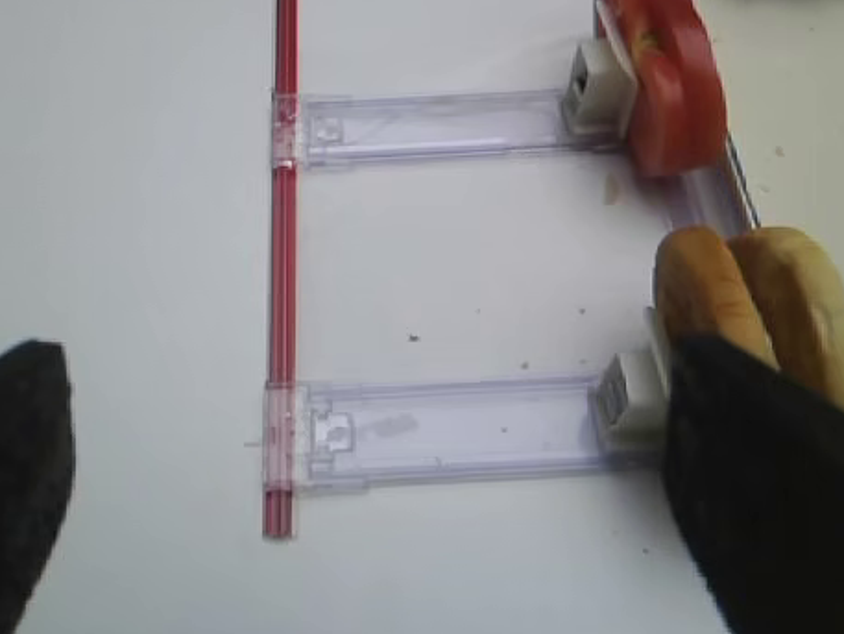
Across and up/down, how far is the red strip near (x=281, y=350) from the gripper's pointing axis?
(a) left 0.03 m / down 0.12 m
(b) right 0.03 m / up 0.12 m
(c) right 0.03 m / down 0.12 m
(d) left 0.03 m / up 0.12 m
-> a
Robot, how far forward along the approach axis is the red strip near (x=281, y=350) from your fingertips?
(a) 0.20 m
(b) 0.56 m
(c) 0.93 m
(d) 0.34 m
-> a
